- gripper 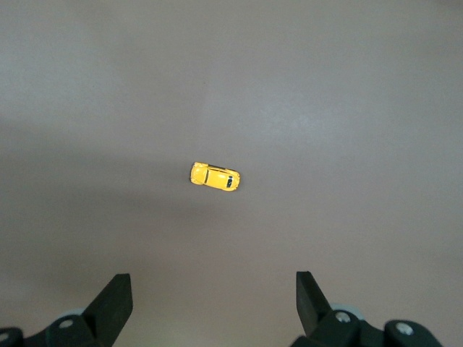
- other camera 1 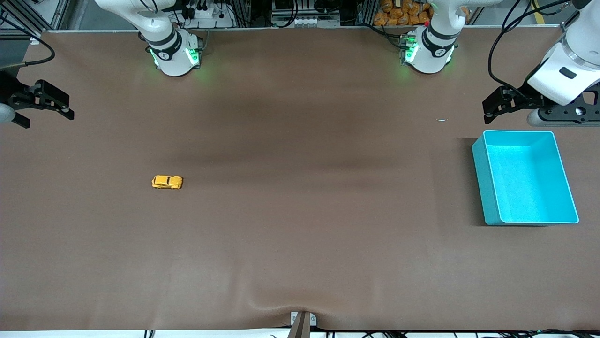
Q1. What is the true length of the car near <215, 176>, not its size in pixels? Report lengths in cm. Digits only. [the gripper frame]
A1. 10.7

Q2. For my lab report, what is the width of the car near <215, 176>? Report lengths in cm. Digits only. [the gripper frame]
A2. 4.5

